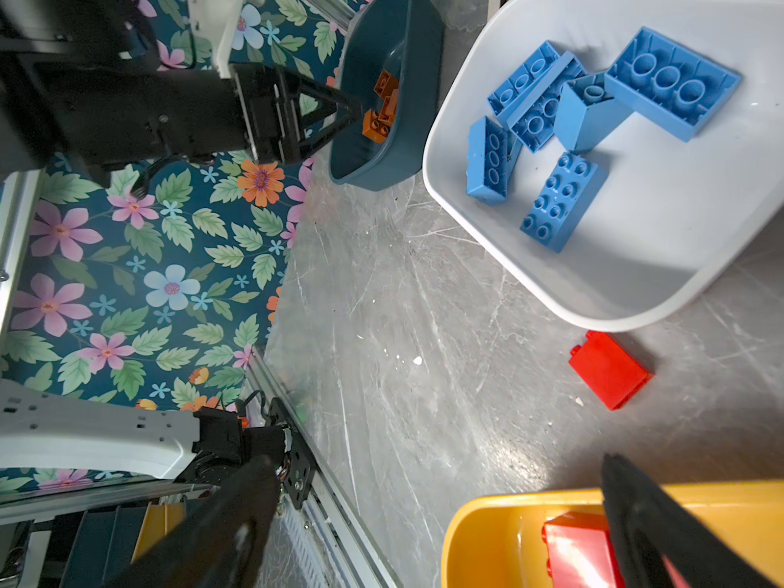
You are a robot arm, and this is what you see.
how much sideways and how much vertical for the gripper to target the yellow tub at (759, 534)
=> Correction is 158 millimetres to the right and 88 millimetres down.
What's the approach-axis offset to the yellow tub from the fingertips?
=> 28 millimetres in the pointing direction.
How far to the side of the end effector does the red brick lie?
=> Just about 111 millimetres to the right.
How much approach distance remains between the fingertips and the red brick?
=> Approximately 101 millimetres.
